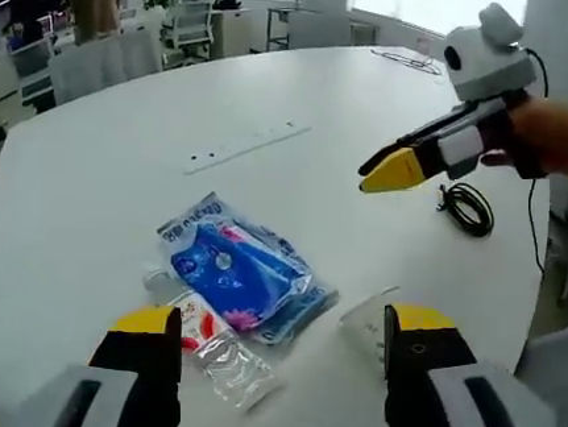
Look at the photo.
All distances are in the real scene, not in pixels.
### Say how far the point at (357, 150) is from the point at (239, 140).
About 9.4 inches

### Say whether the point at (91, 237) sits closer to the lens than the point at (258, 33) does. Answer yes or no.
Yes

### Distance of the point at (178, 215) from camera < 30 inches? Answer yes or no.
Yes

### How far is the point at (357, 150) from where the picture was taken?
About 21.1 inches

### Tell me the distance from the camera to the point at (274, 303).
About 10.5 inches

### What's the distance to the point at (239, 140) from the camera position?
About 20.8 inches

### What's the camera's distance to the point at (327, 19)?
About 56.1 inches

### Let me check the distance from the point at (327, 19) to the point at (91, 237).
About 69.3 inches

